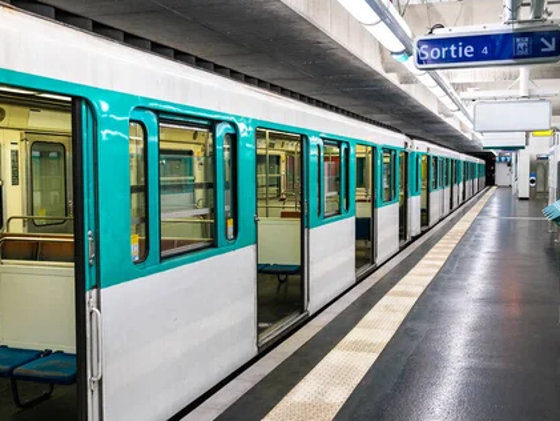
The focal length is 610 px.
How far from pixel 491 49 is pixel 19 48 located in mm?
4335

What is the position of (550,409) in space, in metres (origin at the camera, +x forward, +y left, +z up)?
(3.77, -1.69, -1.25)

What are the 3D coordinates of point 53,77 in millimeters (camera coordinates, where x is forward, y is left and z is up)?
(2730, 990, 581)

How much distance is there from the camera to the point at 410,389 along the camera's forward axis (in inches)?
163

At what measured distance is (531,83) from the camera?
14.1m

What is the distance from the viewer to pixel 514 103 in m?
10.8

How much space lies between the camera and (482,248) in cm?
1150

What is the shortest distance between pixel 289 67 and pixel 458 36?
2196mm

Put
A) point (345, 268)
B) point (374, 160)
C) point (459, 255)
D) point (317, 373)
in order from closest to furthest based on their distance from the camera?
point (317, 373) → point (345, 268) → point (374, 160) → point (459, 255)

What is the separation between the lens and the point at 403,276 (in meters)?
8.54

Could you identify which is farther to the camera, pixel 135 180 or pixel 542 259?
pixel 542 259

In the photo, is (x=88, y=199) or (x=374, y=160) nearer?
(x=88, y=199)

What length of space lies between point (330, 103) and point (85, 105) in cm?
841

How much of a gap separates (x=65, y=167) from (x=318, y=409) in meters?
4.21

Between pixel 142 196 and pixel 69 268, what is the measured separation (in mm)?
797

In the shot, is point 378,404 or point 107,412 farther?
point 378,404

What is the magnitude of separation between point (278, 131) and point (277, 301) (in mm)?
2751

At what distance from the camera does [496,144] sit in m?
17.5

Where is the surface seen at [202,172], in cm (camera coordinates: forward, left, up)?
(428, 53, 26)

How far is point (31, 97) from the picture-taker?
505 centimetres

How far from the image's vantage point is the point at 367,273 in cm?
874

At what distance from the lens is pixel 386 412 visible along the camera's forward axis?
3.77m

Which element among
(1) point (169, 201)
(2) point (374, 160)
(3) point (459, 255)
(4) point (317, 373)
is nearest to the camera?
(1) point (169, 201)
